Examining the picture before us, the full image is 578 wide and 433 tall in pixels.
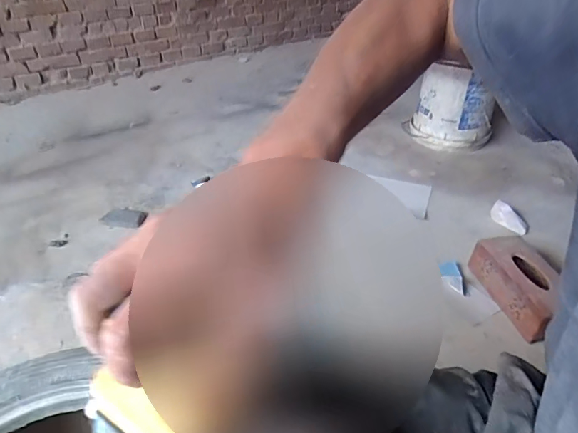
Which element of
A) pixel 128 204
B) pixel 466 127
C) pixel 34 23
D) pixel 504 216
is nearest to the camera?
pixel 504 216

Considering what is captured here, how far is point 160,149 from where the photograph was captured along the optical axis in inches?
69.51

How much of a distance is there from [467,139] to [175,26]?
1.855m

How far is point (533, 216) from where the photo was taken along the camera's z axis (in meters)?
1.364

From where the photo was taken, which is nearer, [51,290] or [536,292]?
[536,292]

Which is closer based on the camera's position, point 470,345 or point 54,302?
point 470,345

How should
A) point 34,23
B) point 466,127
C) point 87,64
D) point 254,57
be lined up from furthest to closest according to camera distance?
point 254,57 → point 87,64 → point 34,23 → point 466,127

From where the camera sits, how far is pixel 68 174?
1.575 m

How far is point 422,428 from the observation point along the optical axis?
0.372m

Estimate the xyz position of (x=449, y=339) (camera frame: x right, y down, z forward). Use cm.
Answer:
(37.0, 28.3, 96.5)

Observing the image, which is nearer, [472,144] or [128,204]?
[128,204]

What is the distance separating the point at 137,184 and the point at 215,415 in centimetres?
142.2

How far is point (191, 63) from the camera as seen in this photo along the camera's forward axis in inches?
102.71

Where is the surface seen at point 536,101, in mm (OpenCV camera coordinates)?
(178, -83, 301)

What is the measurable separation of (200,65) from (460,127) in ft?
5.484

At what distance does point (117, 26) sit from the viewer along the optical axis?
2.301 m

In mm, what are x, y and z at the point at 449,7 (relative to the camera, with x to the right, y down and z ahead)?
(119, -155, 309)

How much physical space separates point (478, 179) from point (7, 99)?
2.261m

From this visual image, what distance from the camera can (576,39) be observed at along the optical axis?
0.848 feet

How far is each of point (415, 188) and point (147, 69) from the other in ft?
5.923

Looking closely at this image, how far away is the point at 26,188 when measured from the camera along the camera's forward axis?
1502 millimetres

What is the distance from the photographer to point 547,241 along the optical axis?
1.200 m

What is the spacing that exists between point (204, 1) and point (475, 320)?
2386 mm
